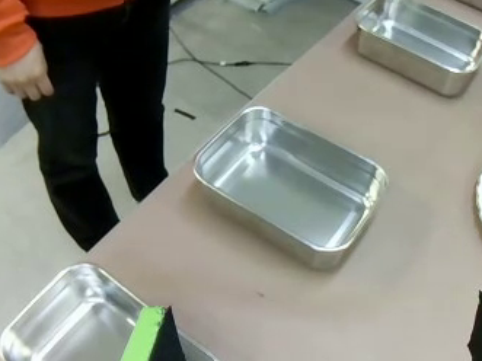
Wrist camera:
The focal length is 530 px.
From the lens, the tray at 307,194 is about 57.7 centimeters away.
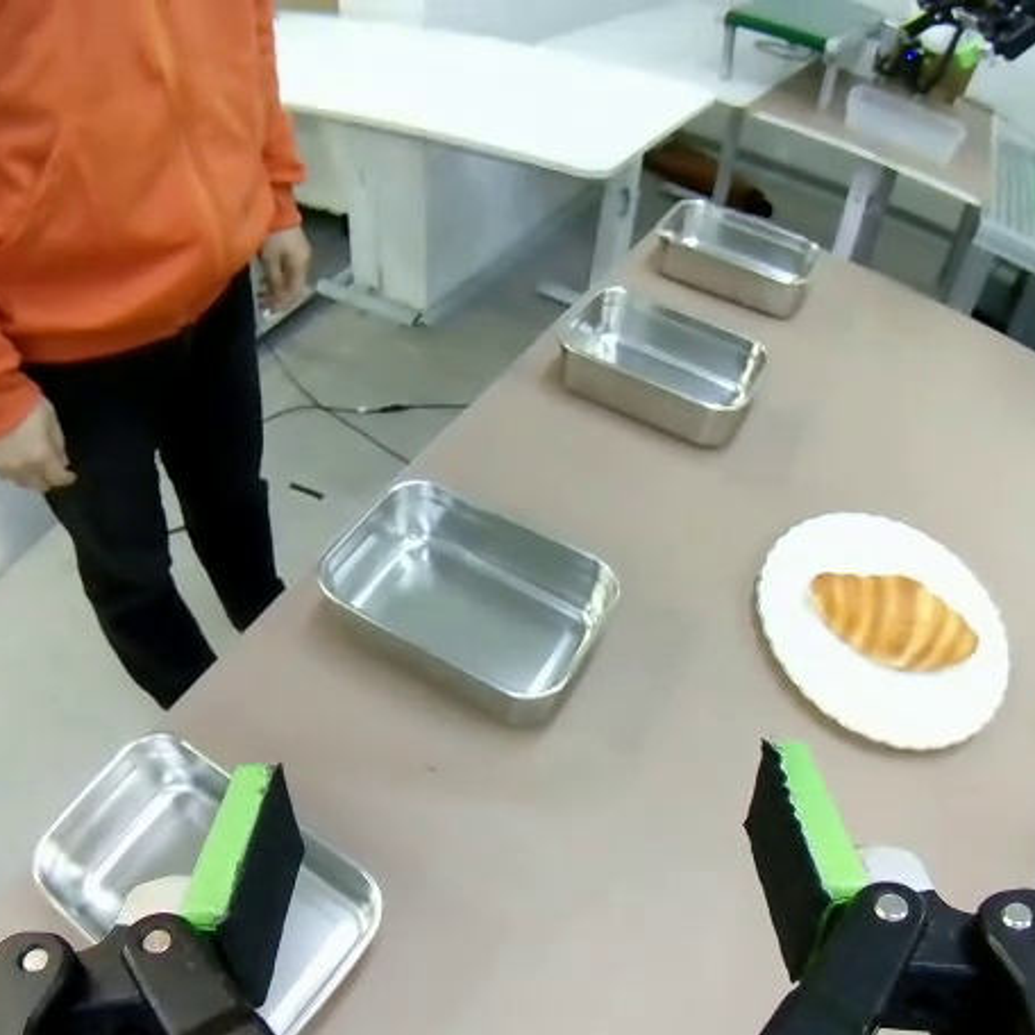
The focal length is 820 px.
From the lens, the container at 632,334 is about 80.3 centimeters away.
